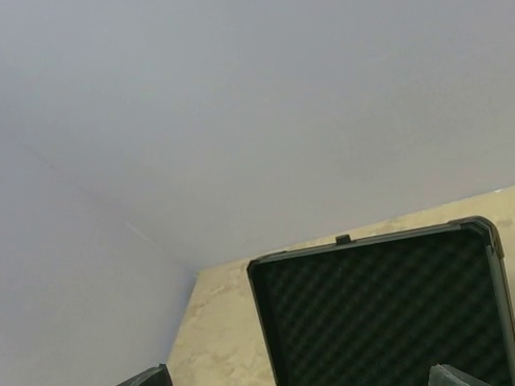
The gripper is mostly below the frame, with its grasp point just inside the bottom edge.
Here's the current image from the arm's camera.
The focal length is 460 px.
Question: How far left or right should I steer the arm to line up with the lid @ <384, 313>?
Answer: Right: 4.0 in.

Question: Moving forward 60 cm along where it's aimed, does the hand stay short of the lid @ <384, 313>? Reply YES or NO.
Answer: NO.

